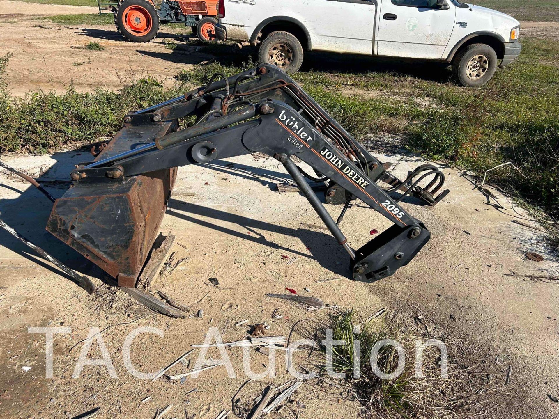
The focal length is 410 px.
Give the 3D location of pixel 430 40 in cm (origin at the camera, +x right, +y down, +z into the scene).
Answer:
(351, -396, 953)

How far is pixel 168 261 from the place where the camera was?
3885mm

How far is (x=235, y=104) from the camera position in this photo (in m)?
3.92

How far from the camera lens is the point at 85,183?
309 centimetres

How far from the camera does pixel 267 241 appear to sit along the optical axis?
4277 millimetres

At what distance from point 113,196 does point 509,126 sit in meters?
7.15

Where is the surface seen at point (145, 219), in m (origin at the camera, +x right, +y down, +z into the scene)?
(-1.07, 0.08, 3.28)

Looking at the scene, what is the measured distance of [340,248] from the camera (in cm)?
424

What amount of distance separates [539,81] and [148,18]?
12411 mm

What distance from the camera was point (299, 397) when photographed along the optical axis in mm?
2717

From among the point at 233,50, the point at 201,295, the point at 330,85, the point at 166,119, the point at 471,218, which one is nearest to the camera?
the point at 201,295

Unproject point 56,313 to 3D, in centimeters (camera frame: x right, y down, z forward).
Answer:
(-176, 82, 322)

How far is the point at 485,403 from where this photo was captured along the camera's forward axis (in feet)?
9.10

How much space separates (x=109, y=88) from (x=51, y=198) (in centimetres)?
586

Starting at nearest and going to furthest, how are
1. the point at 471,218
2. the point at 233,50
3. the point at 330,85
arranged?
the point at 471,218 < the point at 330,85 < the point at 233,50

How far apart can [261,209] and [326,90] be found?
522 centimetres

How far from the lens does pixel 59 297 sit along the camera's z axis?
3.37 meters

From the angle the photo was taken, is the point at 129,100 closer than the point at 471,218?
No

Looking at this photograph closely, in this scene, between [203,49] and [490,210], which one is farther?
[203,49]

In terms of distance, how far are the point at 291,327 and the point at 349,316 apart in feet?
1.54

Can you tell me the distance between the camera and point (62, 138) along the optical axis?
5.98 m

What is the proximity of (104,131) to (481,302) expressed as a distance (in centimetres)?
560
